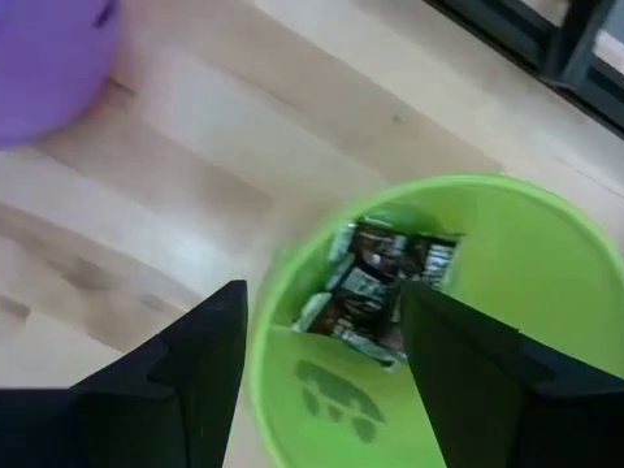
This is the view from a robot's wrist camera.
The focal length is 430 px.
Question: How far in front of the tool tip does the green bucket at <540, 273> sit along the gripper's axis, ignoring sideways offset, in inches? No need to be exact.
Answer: That'd be 3 in.

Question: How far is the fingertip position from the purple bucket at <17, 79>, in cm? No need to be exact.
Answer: Estimated at 12 cm.

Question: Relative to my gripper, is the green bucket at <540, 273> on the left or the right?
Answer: right

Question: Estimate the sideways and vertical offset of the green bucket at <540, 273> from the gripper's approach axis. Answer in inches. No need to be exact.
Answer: Move the gripper 4 in right and 1 in down.

